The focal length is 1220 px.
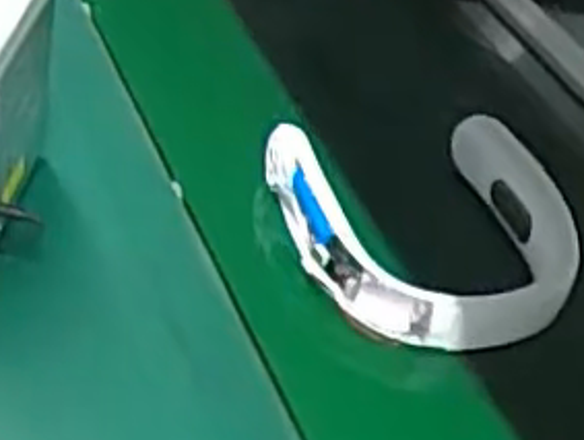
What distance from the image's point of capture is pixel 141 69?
1062 mm

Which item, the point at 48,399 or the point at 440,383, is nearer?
the point at 48,399

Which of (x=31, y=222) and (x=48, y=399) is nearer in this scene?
(x=48, y=399)

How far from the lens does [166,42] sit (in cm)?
108.2

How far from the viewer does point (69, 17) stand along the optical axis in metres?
1.007

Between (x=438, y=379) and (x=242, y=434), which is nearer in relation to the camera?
(x=242, y=434)

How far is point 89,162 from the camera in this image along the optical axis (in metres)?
0.858

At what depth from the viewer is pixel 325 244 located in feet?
2.725

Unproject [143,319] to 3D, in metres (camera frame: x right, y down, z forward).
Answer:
(-0.094, 0.063, 0.773)

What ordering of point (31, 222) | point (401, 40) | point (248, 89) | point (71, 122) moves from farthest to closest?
point (401, 40) > point (248, 89) > point (71, 122) > point (31, 222)

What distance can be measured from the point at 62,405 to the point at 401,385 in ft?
0.793

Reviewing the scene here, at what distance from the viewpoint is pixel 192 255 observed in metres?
0.820

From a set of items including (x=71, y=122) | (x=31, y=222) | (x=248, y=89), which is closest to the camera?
(x=31, y=222)

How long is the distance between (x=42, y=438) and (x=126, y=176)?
0.235 meters

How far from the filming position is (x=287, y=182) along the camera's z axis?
2.866ft

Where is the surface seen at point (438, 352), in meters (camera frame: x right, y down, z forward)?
(0.097, 0.088, 0.830)

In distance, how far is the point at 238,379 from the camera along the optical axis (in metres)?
0.757

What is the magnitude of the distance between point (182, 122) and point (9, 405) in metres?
0.374

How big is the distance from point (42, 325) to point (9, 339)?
0.080 ft

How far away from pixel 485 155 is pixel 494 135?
0.68 inches

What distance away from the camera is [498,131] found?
36.87 inches

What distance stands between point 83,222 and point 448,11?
960 mm

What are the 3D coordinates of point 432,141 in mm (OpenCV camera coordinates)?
(186, -105, 1639)
